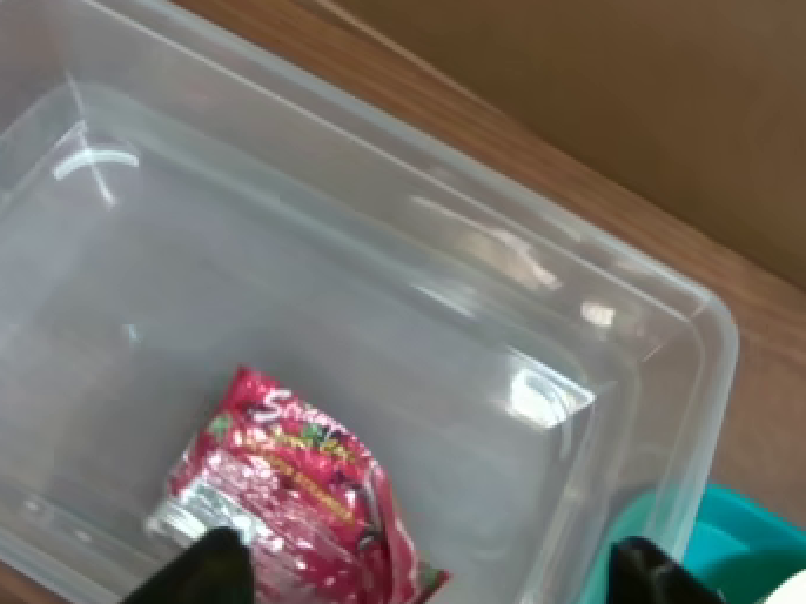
Estimate the distance from the fingertips to the teal tray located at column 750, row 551. Answer in a sentence. -> The fingertips are 29.3 centimetres from the teal tray.
